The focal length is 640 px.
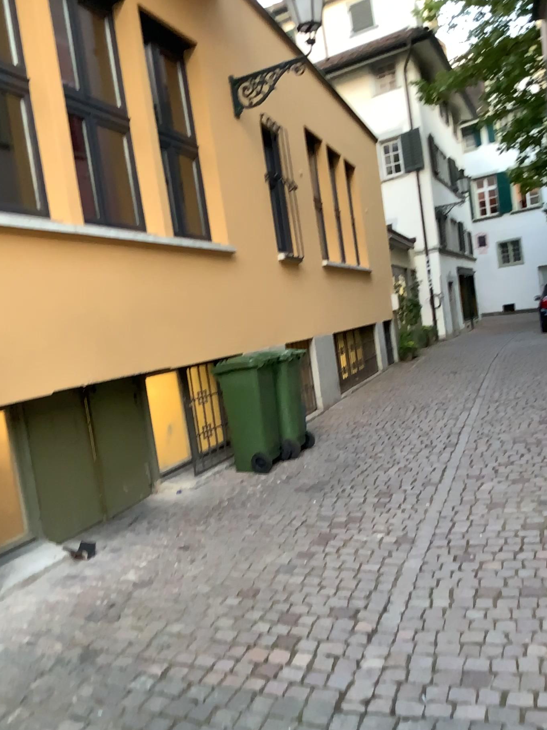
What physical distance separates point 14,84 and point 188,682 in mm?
3780

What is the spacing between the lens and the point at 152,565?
144 inches

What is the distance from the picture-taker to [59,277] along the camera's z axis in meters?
4.13

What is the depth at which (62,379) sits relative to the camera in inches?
161

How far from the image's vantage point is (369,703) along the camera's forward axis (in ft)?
7.28

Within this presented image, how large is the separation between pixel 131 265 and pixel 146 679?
10.4 feet

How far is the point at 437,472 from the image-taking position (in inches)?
190

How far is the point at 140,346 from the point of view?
4883 mm

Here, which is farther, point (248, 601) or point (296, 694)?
point (248, 601)

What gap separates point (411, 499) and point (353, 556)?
97 centimetres

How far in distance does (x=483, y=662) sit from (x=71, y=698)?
60.6 inches

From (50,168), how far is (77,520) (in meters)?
2.46

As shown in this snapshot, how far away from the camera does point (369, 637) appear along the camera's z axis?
104 inches

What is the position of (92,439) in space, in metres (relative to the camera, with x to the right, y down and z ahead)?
(-1.34, 0.55, 4.73)

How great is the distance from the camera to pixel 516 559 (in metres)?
3.15

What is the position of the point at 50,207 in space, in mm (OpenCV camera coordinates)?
(-1527, -1075, 4361)

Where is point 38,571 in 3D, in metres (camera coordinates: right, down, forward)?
(-1.36, 1.20, 3.70)

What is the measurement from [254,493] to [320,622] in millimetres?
2089

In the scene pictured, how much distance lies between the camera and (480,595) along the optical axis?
2.85m
